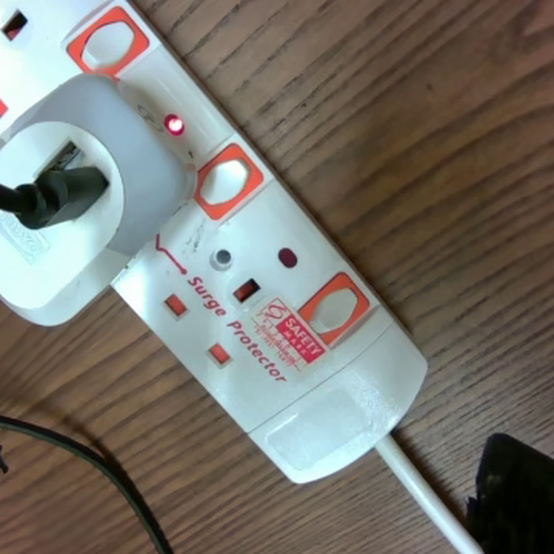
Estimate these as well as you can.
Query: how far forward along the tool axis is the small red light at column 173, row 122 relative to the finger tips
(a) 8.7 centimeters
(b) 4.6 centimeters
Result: (a)
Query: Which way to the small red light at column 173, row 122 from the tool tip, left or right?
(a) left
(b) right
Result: (a)
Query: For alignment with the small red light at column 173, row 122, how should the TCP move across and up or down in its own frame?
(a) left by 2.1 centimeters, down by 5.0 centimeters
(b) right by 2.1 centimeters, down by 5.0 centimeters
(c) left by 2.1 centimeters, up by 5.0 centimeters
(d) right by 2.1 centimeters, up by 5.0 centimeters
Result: (c)
